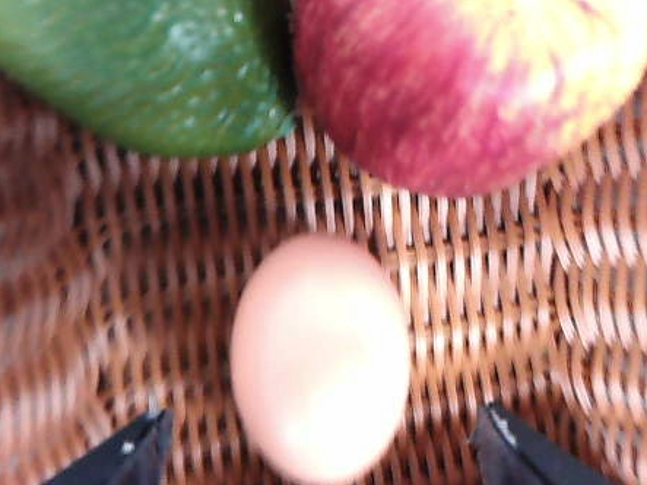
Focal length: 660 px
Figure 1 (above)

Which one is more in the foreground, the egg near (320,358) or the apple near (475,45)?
the apple
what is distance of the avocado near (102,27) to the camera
4.9 inches
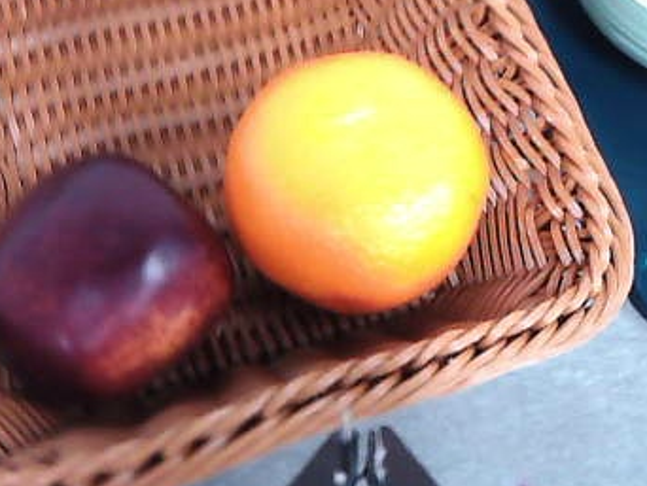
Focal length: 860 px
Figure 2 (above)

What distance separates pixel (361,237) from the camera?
8.9 inches
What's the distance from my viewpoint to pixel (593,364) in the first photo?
7.2 inches
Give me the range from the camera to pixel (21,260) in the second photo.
8.5 inches
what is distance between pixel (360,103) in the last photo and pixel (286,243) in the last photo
1.7 inches
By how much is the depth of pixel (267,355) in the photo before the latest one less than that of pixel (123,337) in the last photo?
2.7 inches
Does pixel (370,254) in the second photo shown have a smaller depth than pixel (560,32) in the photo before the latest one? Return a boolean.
false
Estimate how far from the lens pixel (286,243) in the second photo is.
9.1 inches
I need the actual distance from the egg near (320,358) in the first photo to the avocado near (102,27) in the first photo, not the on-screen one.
3.1 inches
